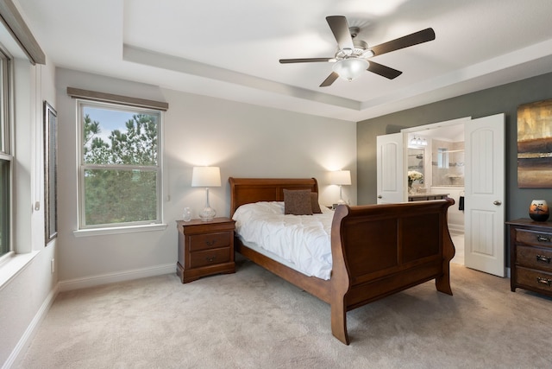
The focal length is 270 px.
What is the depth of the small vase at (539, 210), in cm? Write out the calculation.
Endpoints: (539, 199), (539, 221)
Real size ~ 23.9 cm
Apparent size = 221 - 199 = 22 px
Distance from the camera = focal length * real size / apparent size = 270 * 23.9 / 22 = 293.3 cm
